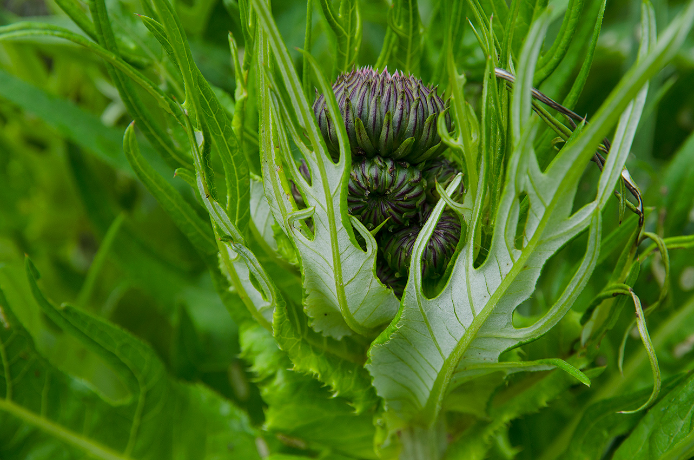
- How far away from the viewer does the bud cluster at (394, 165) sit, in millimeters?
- 142 millimeters
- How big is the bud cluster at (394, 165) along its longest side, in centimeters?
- 4.2 centimeters
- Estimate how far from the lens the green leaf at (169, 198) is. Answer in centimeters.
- 15.1 centimeters
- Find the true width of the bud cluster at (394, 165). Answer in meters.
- 0.027 meters
